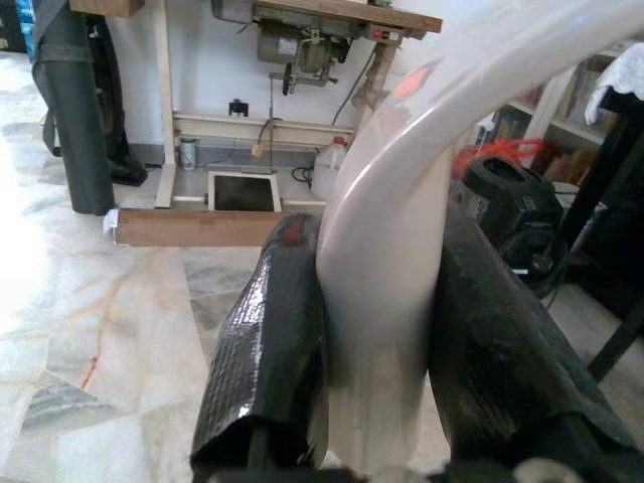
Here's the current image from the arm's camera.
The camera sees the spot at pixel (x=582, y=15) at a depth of 61 mm.
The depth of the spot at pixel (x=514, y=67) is 71 mm.
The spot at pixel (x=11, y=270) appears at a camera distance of 1008 mm.
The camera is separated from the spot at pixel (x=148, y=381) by 825 mm.
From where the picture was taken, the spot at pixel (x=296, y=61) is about 1388 mm away.
